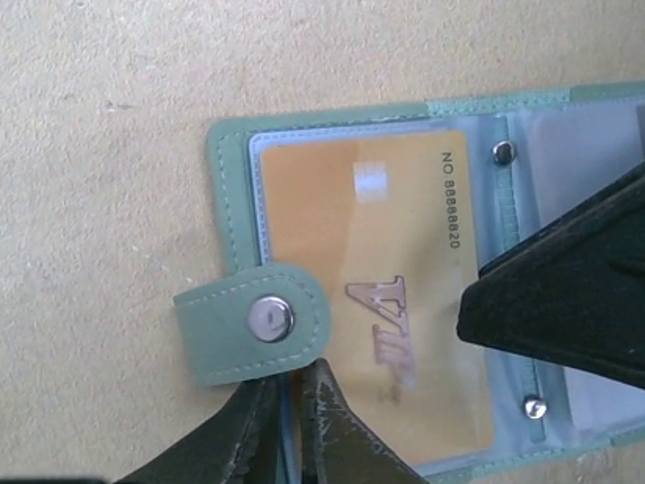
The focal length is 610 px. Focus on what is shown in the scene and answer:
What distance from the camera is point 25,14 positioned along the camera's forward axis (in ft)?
0.461

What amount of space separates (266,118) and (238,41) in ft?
0.065

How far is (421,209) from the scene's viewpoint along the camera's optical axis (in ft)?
0.514

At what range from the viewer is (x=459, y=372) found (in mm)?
160

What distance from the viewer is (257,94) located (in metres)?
0.153

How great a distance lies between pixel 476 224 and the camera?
16.2 cm

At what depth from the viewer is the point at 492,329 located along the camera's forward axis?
0.135 metres

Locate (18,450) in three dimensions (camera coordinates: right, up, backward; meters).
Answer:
(-0.071, -0.048, -0.139)

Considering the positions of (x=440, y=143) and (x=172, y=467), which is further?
(x=440, y=143)

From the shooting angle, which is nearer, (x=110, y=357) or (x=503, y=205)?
(x=110, y=357)

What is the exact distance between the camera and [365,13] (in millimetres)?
160

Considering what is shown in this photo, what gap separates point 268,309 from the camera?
0.143 metres

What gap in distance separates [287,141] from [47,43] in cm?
5.9

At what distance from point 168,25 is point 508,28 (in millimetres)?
91

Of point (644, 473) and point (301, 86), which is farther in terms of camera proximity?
point (644, 473)

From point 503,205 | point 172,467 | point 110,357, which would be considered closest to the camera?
point 172,467

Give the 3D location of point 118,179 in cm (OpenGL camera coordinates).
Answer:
(-4.8, 1.5, -14.5)

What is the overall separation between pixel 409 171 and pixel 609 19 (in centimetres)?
8.0

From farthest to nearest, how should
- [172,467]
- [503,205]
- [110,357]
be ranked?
[503,205]
[110,357]
[172,467]

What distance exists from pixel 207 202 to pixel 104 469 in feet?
0.226

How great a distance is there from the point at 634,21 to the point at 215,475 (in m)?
0.176

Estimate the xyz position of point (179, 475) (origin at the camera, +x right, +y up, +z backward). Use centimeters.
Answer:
(-1.8, -3.0, -7.6)

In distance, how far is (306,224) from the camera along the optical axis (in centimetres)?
15.1
